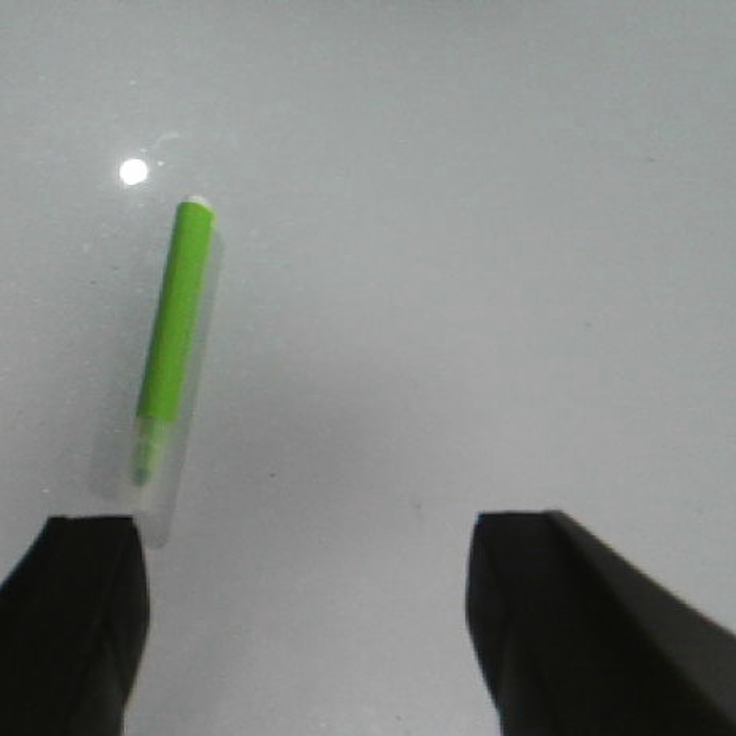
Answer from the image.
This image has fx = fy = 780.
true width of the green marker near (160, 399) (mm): 15
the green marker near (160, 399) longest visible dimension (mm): 120
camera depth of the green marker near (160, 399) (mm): 307
